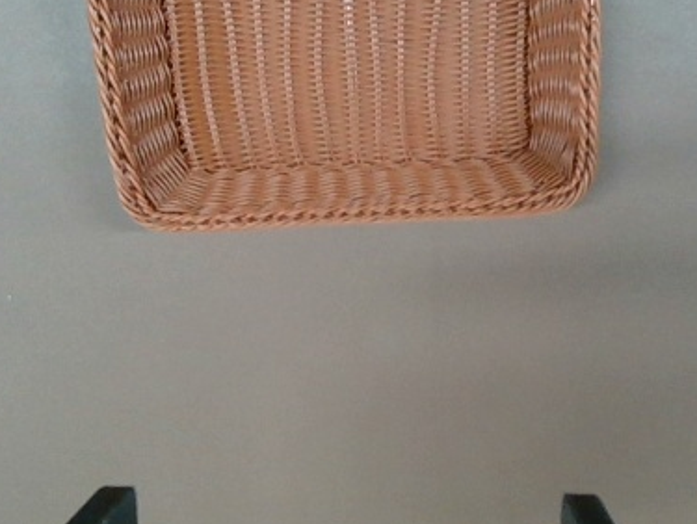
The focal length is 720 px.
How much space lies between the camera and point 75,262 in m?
0.60

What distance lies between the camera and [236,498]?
651 millimetres

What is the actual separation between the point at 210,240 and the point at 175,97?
0.12m

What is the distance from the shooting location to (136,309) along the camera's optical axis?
60.8 centimetres

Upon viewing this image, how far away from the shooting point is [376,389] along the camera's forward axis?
623 millimetres

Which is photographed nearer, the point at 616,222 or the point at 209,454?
the point at 616,222

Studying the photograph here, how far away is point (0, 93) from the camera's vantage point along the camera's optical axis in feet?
1.86

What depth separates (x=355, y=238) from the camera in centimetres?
59.0

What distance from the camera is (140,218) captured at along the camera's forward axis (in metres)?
0.53

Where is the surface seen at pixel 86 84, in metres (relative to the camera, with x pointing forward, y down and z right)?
(0.563, -0.136, -0.200)

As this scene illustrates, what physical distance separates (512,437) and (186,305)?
304 millimetres

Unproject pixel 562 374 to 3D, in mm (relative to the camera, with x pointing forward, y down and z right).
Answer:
(616, 98, 186)

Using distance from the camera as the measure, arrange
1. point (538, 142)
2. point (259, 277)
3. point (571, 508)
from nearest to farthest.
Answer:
point (571, 508) < point (538, 142) < point (259, 277)

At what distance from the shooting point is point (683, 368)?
24.16 inches

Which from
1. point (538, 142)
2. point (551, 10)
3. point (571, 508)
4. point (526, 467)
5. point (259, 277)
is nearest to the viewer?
point (571, 508)

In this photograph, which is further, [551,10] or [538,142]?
[538,142]

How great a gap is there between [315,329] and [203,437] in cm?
14.0

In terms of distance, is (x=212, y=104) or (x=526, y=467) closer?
(x=212, y=104)

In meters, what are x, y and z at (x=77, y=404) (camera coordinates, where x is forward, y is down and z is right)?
(0.630, 0.121, -0.231)

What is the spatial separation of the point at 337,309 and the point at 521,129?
21.0cm

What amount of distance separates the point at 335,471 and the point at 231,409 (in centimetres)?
10.8

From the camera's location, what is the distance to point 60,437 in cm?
63.8

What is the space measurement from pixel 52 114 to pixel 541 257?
1.326 feet
